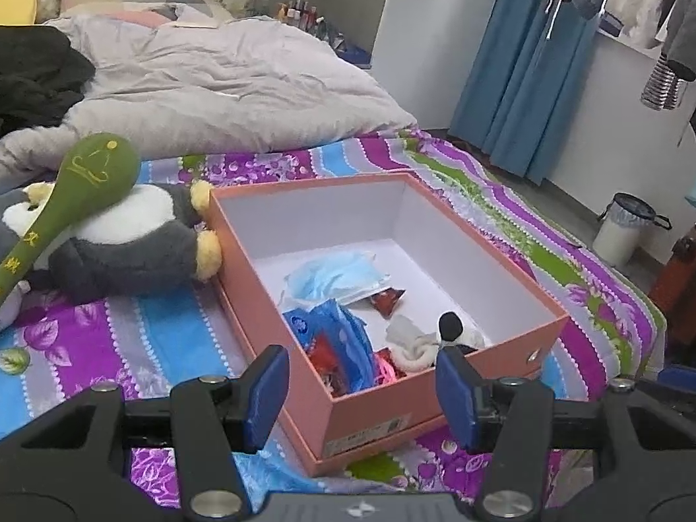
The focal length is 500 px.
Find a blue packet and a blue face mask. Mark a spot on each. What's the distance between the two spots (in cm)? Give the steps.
Blue packet: pixel (331, 337), depth ≈ 49.0 cm
Blue face mask: pixel (338, 276), depth ≈ 65.0 cm
Offset across the image ≈ 5.1 cm
Depth offset = 65.0 - 49.0 = 16.0 cm
Total distance = sqrt(offset across the image^2 + depth offset^2) = sqrt(5.1^2 + 16.0^2) = 16.8 cm
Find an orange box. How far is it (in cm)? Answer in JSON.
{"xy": [496, 354], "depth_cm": 46.7}
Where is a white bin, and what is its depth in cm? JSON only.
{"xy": [626, 228], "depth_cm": 204.2}
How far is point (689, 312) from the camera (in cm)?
154.3
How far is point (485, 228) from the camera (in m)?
0.888
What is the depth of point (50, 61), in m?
0.848
